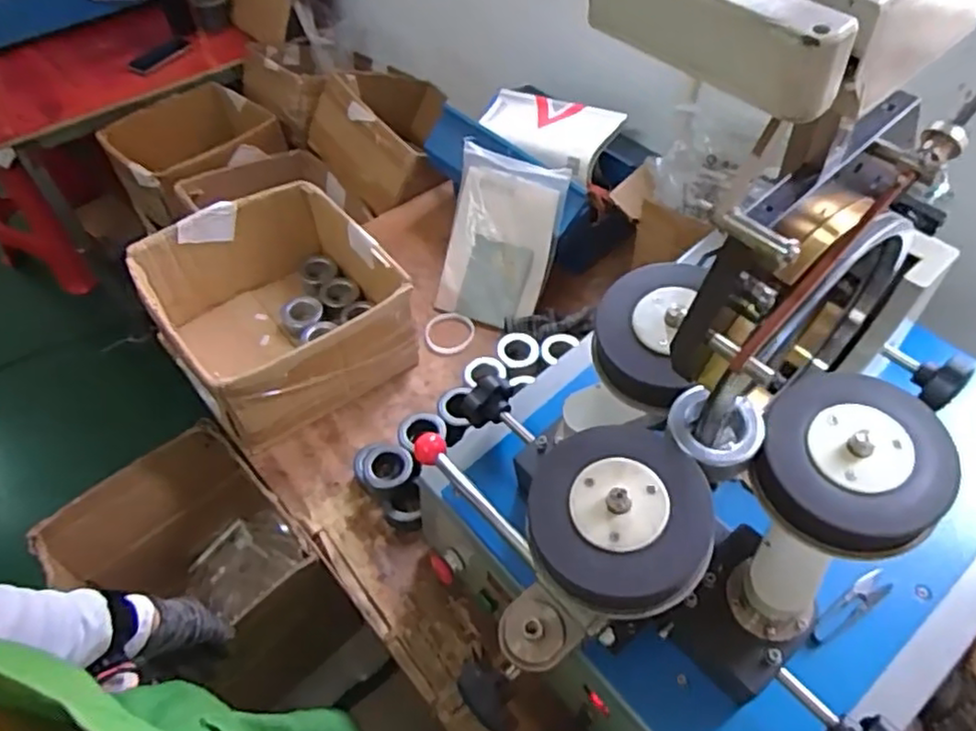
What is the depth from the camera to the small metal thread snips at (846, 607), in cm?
63.8
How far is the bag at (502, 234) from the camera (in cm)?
113.3
